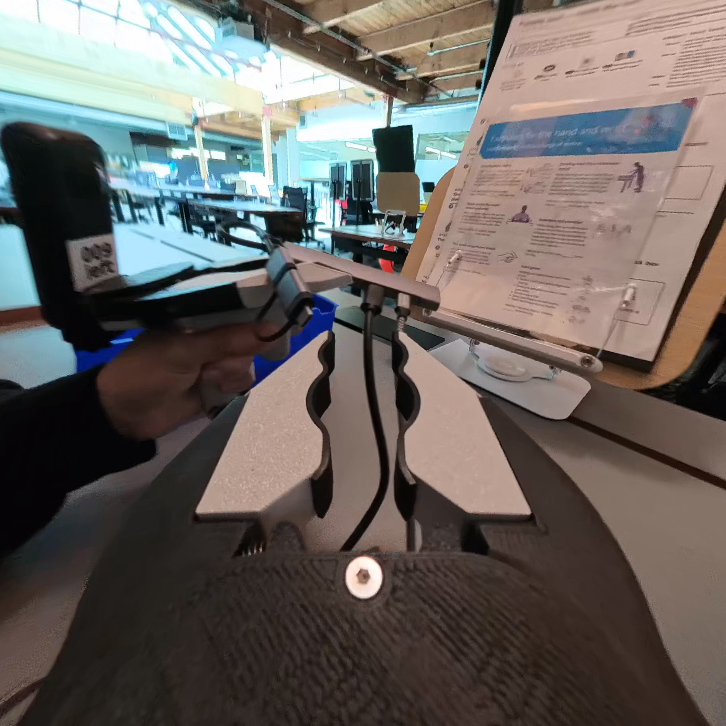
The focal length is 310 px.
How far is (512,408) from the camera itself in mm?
423

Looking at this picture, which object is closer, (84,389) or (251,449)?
(251,449)

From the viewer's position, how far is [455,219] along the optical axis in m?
0.440

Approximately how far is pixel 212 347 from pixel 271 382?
0.115 metres

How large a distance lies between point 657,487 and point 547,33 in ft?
1.920

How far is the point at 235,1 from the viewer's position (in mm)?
3972

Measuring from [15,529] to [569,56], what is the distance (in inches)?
28.47

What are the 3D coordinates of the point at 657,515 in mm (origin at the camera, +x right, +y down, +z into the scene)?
(271, 141, 287)

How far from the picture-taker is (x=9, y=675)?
16.5 centimetres

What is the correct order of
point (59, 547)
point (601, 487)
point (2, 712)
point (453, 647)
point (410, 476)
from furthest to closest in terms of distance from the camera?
point (601, 487) > point (59, 547) > point (2, 712) > point (410, 476) > point (453, 647)

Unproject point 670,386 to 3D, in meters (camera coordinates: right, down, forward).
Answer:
(1.803, 0.143, 1.825)

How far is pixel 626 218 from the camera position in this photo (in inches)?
13.21

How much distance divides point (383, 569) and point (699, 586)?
13.25 inches

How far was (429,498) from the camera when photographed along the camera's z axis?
0.068 metres

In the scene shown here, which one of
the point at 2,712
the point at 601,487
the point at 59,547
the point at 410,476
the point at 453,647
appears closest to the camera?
the point at 453,647

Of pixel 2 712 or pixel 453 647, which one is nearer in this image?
pixel 453 647

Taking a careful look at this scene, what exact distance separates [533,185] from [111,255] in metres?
0.449

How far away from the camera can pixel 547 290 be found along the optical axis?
0.366 meters

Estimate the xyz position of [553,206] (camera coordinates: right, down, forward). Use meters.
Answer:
(0.229, -0.188, 0.375)

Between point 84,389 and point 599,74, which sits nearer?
point 84,389

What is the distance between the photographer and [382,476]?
7.43 inches

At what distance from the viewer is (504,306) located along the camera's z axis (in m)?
0.383

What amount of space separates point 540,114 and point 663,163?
0.160m
